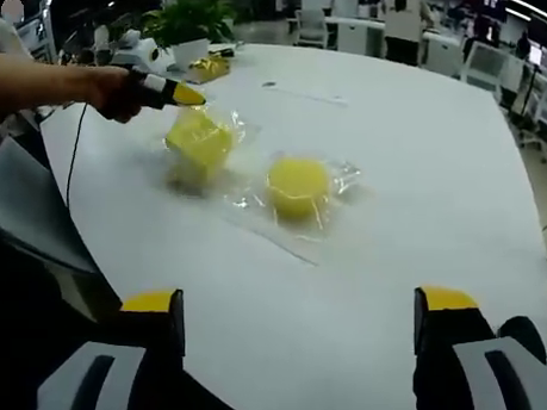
Operator: If the round yellow silicone block near (297, 180) is to end up where the potted plant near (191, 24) is now, must it go right or left in the camera view?
Robot: Left.
Operator: If you stood facing the lens, would the potted plant be on your right compared to the round yellow silicone block near (297, 180)?
Robot: Yes.
Operator: To bring the camera into contact with one of the potted plant or the plastic-wrapped yellow block near (201, 141), which needs more travel?
Robot: The potted plant.
